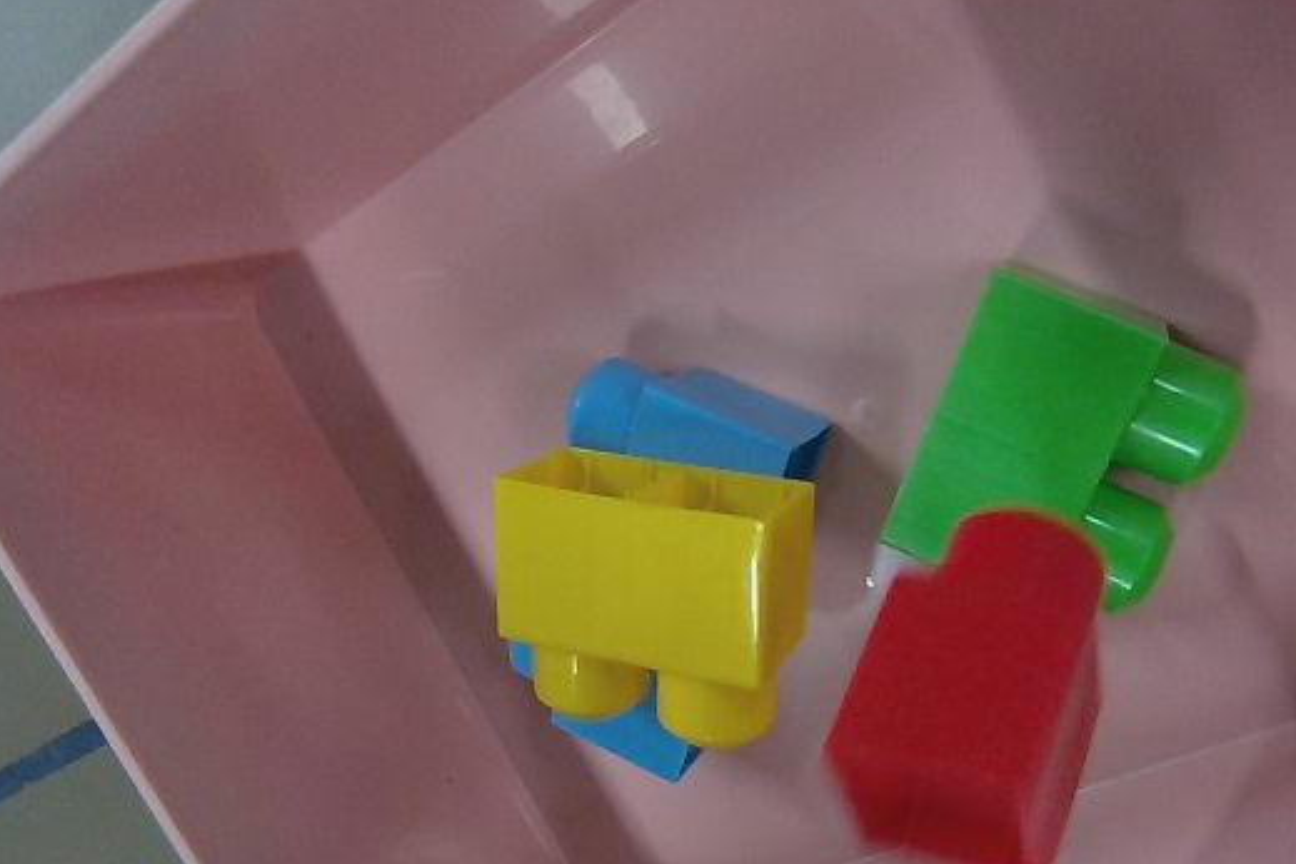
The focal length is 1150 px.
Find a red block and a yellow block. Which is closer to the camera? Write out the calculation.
Red block: pixel (960, 737), depth ≈ 19.5 cm
Yellow block: pixel (638, 563), depth ≈ 24.0 cm
Comparison: 19.5 < 24.0
Closer: red block
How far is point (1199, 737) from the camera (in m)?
0.281
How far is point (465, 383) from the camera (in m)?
0.312
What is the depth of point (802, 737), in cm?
31.4
